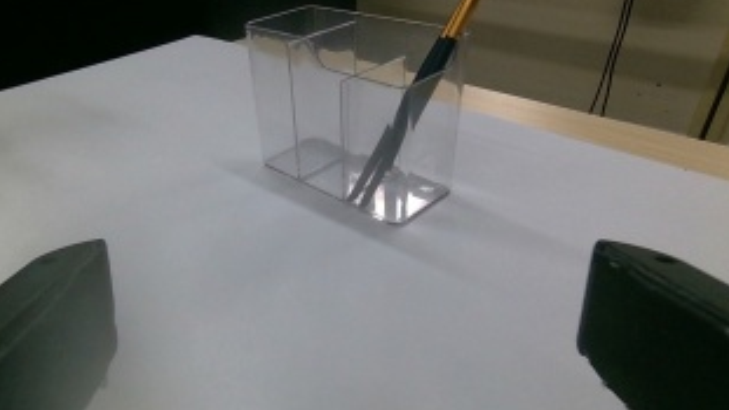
The true width of the holder at (352, 111) is 13.0 centimetres.
Measured in 3D, the distance from the holder at (352, 111) to the stick at (427, 69) is 4.7 centimetres.
Looking through the camera, the holder at (352, 111) is about 28.0 centimetres away.
